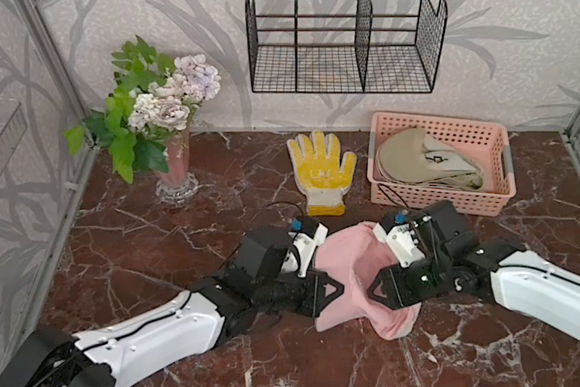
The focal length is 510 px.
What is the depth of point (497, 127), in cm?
113.9
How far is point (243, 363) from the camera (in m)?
0.881
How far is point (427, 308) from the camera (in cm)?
94.6
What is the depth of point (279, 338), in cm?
90.8
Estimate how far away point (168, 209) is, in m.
1.086
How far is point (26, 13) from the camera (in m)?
0.982
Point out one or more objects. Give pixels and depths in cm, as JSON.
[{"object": "pink glass vase", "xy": [177, 186], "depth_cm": 108.6}, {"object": "yellow white work glove", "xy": [320, 174], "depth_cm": 113.9}, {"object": "purple white flower bouquet", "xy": [155, 98], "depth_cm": 85.2}]
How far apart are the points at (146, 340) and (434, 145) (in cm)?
82.5
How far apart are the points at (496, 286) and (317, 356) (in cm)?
39.1
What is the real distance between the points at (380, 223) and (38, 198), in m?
0.727
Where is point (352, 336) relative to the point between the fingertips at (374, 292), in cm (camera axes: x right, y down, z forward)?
-3.4, 8.7, 4.2
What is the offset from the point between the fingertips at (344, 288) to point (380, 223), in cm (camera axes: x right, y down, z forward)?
5.9, -10.7, -0.9
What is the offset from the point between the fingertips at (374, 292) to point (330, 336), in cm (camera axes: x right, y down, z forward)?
-7.4, 8.8, 4.4
